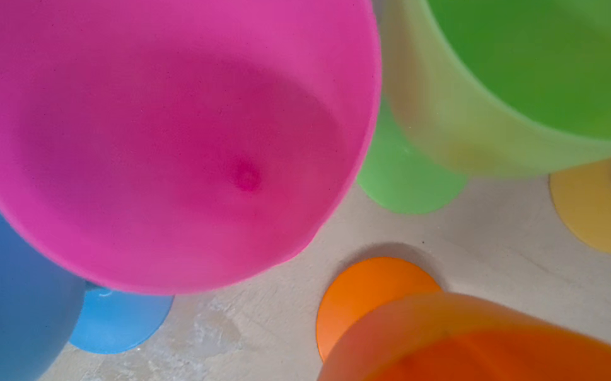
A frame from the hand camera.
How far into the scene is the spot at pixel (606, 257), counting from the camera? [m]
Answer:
0.243 m.
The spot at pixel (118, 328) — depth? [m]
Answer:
0.235 m.
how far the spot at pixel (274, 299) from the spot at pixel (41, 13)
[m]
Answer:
0.176 m.
